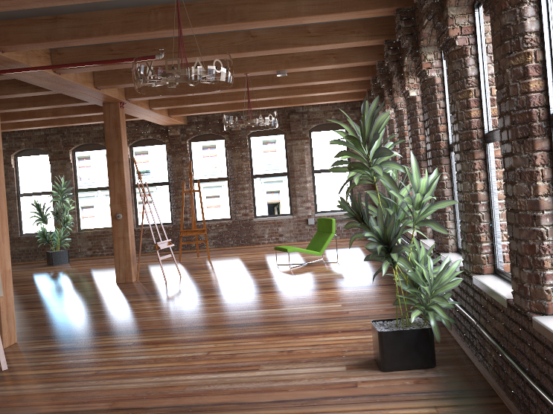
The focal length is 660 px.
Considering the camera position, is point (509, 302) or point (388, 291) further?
point (388, 291)

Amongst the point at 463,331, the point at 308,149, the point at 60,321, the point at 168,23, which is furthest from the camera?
the point at 308,149

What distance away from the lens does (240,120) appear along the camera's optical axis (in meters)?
9.23

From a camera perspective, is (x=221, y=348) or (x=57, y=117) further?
(x=57, y=117)

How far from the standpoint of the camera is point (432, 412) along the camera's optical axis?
4121 millimetres

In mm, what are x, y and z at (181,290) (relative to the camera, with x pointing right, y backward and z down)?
(-1418, -9979, 1248)

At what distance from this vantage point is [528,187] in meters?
3.47

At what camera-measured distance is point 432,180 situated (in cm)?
484

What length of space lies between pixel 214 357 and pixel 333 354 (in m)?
1.06

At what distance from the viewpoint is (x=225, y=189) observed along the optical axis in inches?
635

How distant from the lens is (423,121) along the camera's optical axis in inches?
305

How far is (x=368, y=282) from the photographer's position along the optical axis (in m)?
9.33

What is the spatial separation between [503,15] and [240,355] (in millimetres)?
3665

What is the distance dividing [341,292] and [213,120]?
826 centimetres

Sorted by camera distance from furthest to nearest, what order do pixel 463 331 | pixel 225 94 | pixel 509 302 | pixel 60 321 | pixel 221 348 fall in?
pixel 225 94, pixel 60 321, pixel 221 348, pixel 463 331, pixel 509 302

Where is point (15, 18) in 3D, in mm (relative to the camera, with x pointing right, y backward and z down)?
(-2688, -6737, -1938)

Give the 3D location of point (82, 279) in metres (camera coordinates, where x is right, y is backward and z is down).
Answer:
(-3.61, -12.36, 1.34)

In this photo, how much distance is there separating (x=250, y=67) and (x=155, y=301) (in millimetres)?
3586

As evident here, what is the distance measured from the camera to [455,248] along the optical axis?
6347 mm

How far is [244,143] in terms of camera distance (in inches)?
624

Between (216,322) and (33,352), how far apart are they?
6.27 ft

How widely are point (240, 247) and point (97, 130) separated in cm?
453
